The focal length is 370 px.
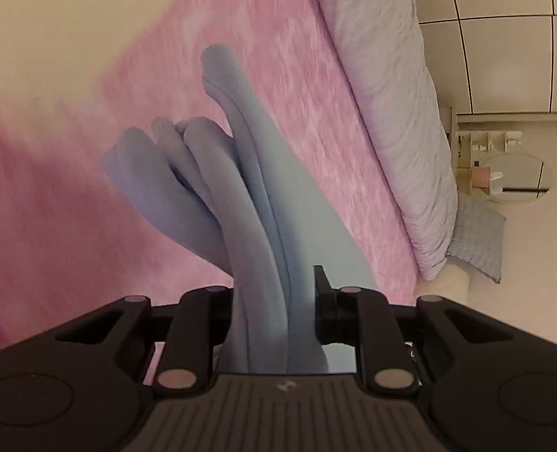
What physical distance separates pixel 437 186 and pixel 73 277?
1.424 meters

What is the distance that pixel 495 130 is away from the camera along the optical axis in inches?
85.23

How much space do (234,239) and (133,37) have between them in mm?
311

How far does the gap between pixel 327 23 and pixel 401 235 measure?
978 mm

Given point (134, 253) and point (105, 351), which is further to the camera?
point (134, 253)

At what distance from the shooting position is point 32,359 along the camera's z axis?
2.51 inches

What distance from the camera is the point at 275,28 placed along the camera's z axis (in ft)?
1.811

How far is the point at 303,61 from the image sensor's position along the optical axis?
2.110ft

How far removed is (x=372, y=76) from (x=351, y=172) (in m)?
0.244

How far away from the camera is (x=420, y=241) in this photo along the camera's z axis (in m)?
1.473

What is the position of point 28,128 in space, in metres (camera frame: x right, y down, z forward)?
(-0.198, -0.072, 0.242)

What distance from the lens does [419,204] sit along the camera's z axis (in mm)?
1312

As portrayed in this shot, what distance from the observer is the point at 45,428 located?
0.049 m

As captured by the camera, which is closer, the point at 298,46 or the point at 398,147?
the point at 298,46

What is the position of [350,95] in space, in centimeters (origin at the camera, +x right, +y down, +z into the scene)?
(17.5, -31.8, 87.3)

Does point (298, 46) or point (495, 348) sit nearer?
point (495, 348)

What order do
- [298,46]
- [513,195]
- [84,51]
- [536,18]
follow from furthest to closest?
[513,195], [536,18], [298,46], [84,51]

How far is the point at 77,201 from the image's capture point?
293mm

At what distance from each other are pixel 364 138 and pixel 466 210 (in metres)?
1.176

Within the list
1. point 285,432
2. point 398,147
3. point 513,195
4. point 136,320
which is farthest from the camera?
point 513,195

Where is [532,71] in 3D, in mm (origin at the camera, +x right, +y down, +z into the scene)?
(1505, -889, 1712)

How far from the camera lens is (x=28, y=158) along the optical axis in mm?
247

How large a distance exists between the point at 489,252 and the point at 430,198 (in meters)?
0.726
